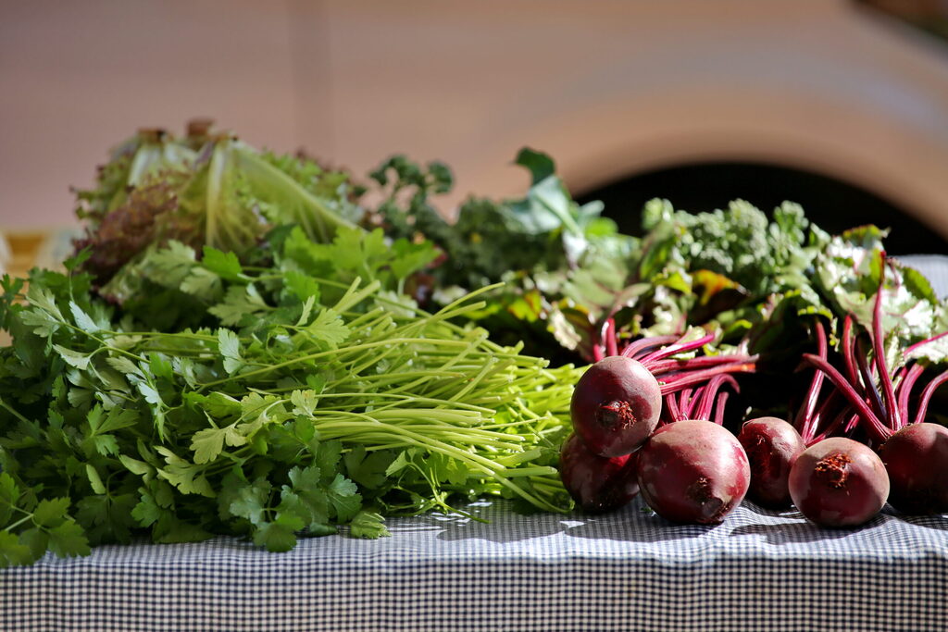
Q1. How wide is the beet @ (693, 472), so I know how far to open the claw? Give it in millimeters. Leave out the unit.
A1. 66

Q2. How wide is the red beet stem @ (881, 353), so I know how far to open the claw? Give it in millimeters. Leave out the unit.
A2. 6

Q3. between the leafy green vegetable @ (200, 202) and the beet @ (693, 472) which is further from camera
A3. leafy green vegetable

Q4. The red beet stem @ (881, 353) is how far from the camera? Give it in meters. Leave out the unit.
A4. 0.863

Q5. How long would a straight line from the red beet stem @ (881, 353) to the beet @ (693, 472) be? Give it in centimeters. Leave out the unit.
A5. 19.7

